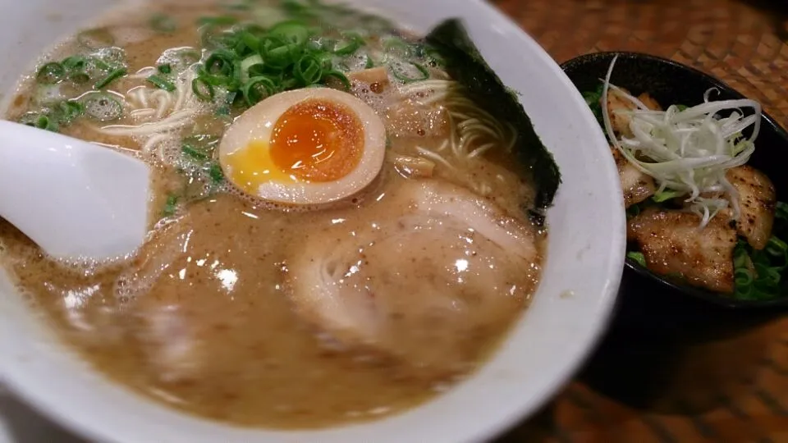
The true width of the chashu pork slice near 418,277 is 76 mm.
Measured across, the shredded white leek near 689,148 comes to 59 mm.
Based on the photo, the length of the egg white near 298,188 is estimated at 52 mm.
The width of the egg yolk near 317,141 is 30 mm.
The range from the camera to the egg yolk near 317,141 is 271 mm.
